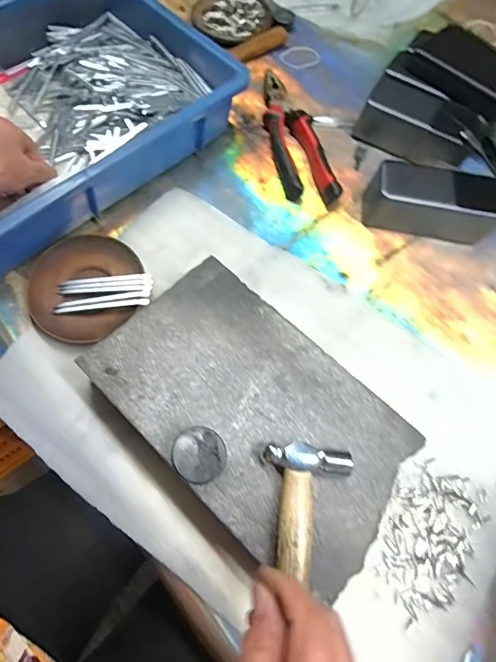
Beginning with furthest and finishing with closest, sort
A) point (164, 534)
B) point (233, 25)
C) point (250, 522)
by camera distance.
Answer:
point (233, 25)
point (164, 534)
point (250, 522)

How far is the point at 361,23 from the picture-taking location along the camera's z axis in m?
0.62

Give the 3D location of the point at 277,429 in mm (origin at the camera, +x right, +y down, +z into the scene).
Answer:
(17, 74, 328)

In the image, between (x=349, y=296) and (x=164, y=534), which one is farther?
(x=349, y=296)

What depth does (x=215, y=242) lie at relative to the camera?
0.44 meters

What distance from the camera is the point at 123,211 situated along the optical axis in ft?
1.47

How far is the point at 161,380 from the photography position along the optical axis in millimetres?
325

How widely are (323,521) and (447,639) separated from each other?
5.57 inches

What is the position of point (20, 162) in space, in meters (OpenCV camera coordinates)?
(-0.223, -0.163, 0.370)

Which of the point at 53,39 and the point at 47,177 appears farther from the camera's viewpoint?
the point at 53,39

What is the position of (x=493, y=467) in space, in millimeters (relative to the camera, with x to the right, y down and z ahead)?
(204, 118, 405)

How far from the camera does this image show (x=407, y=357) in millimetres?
436

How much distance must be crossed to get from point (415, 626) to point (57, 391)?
346 mm

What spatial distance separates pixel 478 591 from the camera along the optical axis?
36.6 centimetres

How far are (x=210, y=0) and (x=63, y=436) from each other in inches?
24.26

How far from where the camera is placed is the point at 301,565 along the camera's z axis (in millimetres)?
282

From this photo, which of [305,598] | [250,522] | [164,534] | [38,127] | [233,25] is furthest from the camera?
[233,25]

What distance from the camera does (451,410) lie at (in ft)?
1.38

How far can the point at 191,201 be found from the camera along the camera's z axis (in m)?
0.46

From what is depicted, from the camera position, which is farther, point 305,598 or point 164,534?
point 164,534

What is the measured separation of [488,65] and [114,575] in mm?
692

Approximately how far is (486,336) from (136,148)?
392mm

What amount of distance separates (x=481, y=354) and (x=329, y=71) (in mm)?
421
